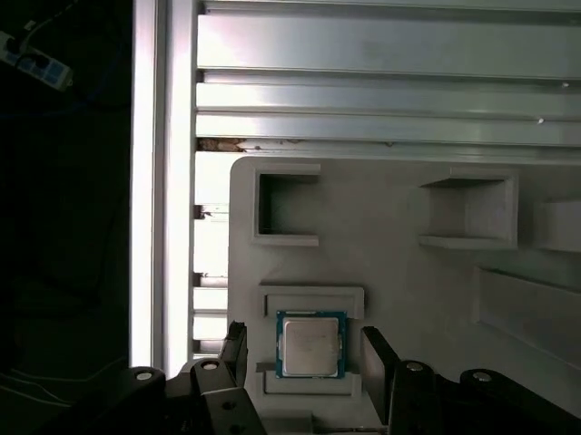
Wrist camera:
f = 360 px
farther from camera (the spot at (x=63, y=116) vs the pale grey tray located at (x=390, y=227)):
spot at (x=63, y=116)
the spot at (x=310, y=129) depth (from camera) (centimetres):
21.2
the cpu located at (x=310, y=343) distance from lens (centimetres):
19.2
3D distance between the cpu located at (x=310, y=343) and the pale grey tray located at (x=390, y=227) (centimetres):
7.8
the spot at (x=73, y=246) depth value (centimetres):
104.9
